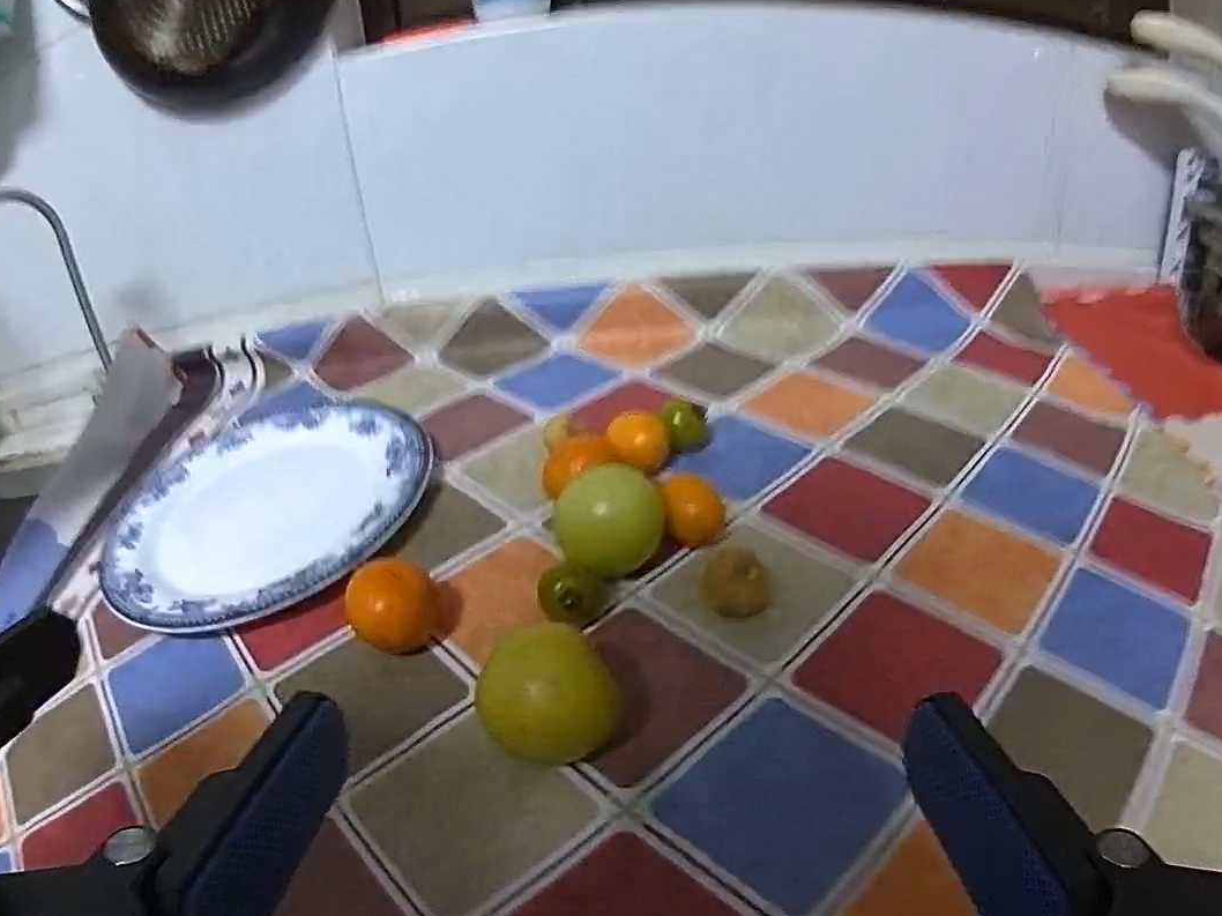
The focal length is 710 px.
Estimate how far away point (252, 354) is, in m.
0.531
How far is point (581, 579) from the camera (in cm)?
29.2
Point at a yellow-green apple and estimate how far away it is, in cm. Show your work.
Pixel: (548, 693)
Opposite edges: (505, 632), (584, 759)
Apparent size = √((584 - 505)² + (759 - 632)²) = 150 px
Real size ≈ 5.2 cm
Depth = focal length · real size / apparent size = 710 · 5.2 / 150 = 24.6 cm
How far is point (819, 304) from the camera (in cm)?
51.6
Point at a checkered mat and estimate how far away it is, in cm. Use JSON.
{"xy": [732, 907], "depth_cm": 19.4}
